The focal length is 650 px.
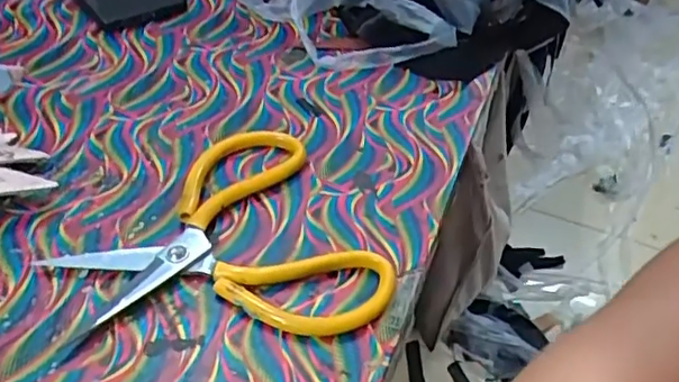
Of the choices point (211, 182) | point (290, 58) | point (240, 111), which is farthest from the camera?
point (290, 58)

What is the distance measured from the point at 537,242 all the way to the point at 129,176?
1.058 metres

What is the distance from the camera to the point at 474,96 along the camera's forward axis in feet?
1.678

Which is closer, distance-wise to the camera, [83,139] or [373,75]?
[83,139]

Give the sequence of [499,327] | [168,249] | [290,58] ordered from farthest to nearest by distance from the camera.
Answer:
[499,327], [290,58], [168,249]

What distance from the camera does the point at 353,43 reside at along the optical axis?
0.529 meters

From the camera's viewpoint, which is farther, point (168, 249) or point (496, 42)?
point (496, 42)

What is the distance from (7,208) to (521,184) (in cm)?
119.7

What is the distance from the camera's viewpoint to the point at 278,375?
0.328 m

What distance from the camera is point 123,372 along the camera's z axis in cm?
32.4

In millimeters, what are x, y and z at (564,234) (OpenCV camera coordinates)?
(469, 90, 1350)

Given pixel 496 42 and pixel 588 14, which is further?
pixel 588 14

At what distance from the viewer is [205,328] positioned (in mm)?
345

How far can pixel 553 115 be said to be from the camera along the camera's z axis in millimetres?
1514

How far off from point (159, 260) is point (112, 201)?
0.215ft

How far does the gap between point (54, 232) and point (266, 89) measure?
18.8 cm

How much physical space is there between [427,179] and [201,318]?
17.9 centimetres

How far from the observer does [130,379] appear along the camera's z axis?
0.322 meters

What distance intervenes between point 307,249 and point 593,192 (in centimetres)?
120.9

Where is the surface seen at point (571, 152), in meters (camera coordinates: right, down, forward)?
(0.540, -0.090, 1.507)

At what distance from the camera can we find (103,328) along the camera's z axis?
0.339 m

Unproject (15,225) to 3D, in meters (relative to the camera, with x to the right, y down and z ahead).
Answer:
(-0.192, 0.020, 0.383)

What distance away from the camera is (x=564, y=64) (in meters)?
1.698
